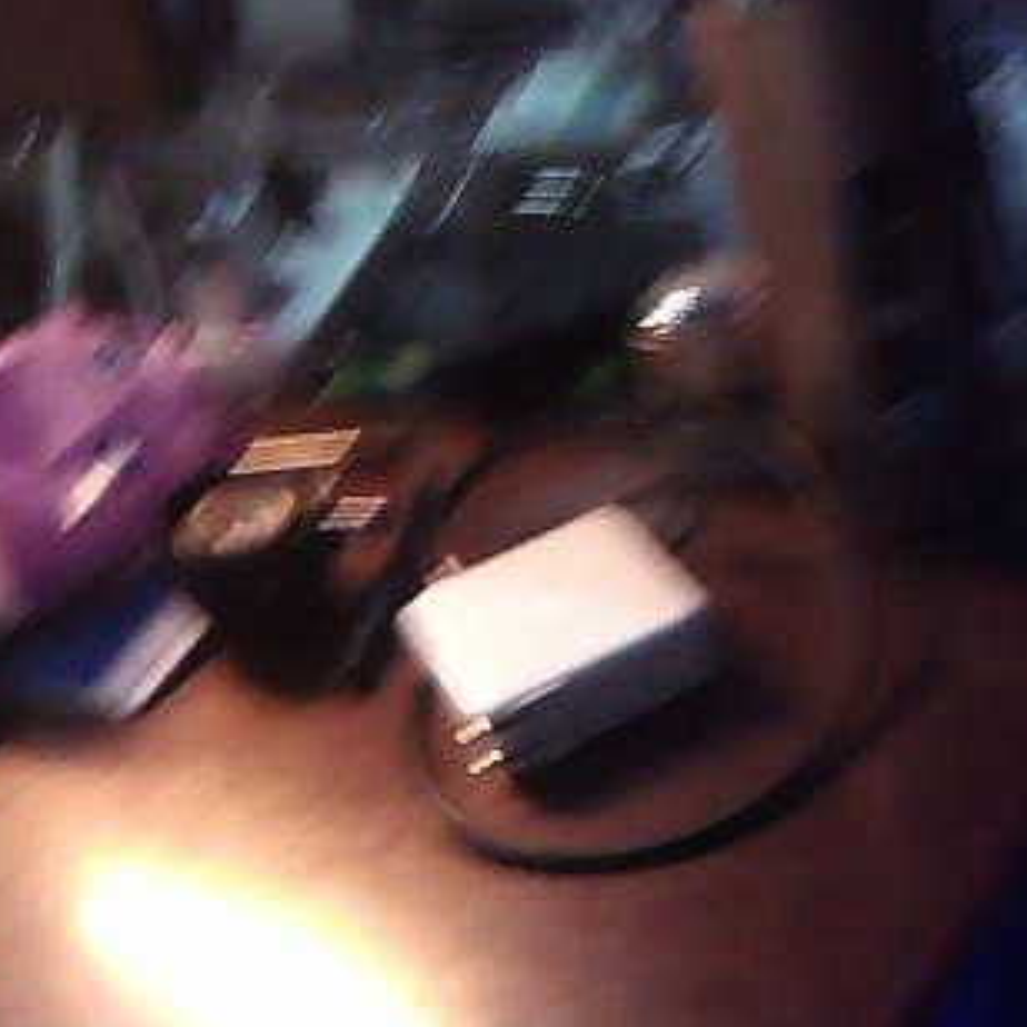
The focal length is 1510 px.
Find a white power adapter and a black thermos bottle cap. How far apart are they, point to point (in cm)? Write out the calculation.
White power adapter: at (548, 638), depth ≈ 46.1 cm
Black thermos bottle cap: at (275, 571), depth ≈ 54.1 cm
Offset in the image plane ≈ 10.4 cm
Depth offset = 54.1 - 46.1 = 8.0 cm
Distance = √(offset in the image plane² + depth offset²) = √(10.4² + 8.0²) = 13.1 cm
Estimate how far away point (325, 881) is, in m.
0.441
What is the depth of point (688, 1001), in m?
0.369
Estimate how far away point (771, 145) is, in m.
0.456
